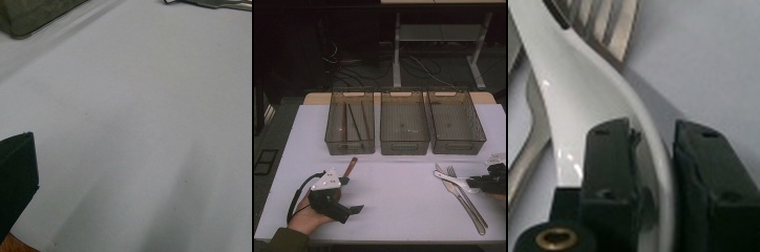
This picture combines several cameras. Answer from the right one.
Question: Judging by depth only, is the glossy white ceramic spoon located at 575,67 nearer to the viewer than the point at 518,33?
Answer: Yes.

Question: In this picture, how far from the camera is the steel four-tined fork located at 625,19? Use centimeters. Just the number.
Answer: 14

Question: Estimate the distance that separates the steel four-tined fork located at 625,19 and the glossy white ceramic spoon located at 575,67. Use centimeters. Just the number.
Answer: 3

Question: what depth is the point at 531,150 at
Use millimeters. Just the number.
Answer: 121

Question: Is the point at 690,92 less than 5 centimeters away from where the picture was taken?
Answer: No.

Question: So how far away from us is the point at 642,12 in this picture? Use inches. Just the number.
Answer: 5

